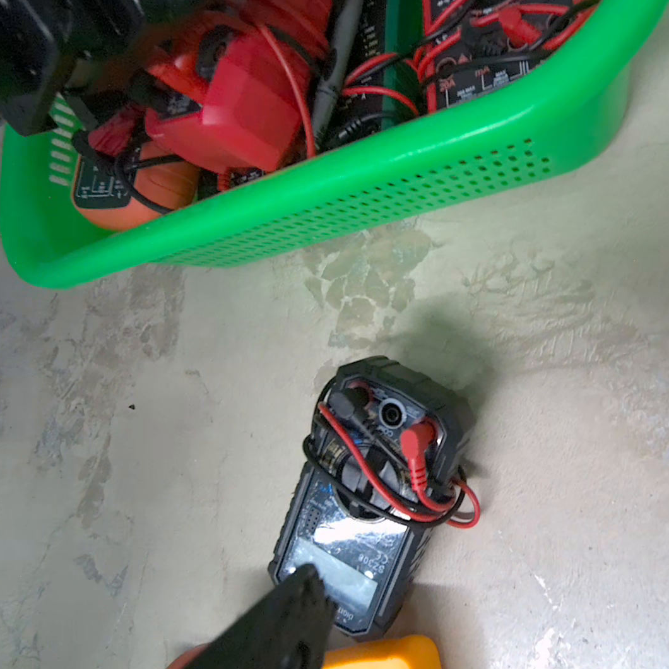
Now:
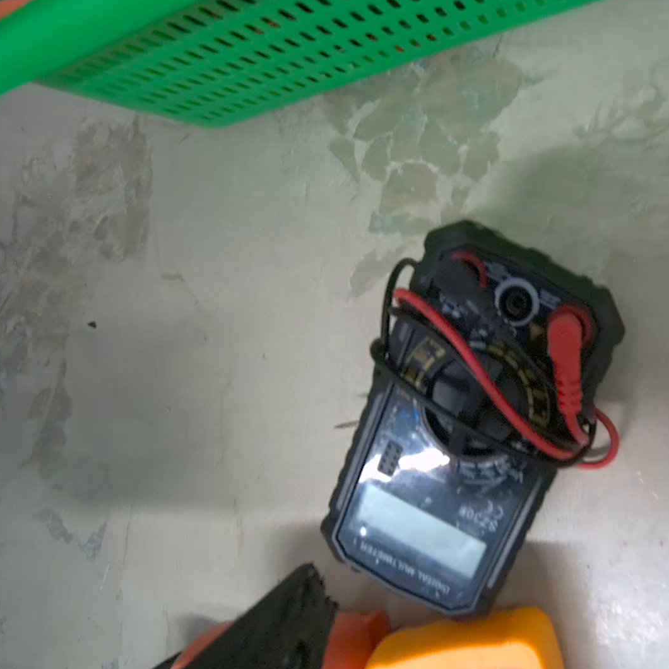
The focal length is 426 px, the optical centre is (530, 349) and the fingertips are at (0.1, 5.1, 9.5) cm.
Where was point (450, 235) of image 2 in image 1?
[351, 370]
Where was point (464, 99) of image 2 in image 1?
[394, 255]
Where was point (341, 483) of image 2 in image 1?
[281, 536]
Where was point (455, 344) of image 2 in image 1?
[348, 444]
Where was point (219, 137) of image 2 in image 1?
[232, 272]
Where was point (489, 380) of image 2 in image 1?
[369, 468]
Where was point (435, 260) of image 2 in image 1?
[341, 386]
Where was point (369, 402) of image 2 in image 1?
[301, 479]
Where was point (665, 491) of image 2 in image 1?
[516, 547]
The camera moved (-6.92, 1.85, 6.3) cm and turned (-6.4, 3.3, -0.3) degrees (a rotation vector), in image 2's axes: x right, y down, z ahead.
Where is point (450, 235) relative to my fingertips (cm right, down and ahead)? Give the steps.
Same point in image 1: (351, 370)
Lens distortion: small
Corrected for the turn = (351, 370) rotated by (6.4, -3.3, 0.3) degrees = (321, 321)
Disparity in x = 321 - 450 = -129 px
Pixels from centre = 321 - 530 = -209 px
Depth = (focal length * move right - pixels from centre * move ahead) / disparity = (426 * (-6.92) - (-209) * 6.3) / (-129) = (-2947.92 - (-1316.7)) / (-129) = -1631.22 / (-129) = 12.6 cm
Right of the camera: about -2.4 cm
Down from the camera: about -3.1 cm
Offset = (right, down, depth) - fingertips = (-2.4, -3.1, 12.6) - (0.1, 5.1, 9.5) = (-2.5, -8.2, 3.1) cm
Between the fingers? no
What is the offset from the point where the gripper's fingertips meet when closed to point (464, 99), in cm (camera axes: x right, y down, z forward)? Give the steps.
Same point in image 1: (394, 255)
Lens distortion: small
Corrected for the turn = (394, 255) rotated by (6.4, -3.3, 0.3) degrees = (362, 200)
Disparity in x = 362 - 464 = -102 px
Pixels from centre = 362 - 530 = -168 px
Depth = (focal length * move right - pixels from centre * move ahead) / disparity = (426 * (-6.92) - (-168) * 6.3) / (-102) = (-2947.92 - (-1058.4)) / (-102) = -1889.52 / (-102) = 18.5 cm
Right of the camera: about -2.8 cm
Down from the camera: about -10.1 cm
Offset = (right, down, depth) - fingertips = (-2.8, -10.1, 18.5) - (0.1, 5.1, 9.5) = (-2.9, -15.2, 9.0) cm
Between the fingers? no
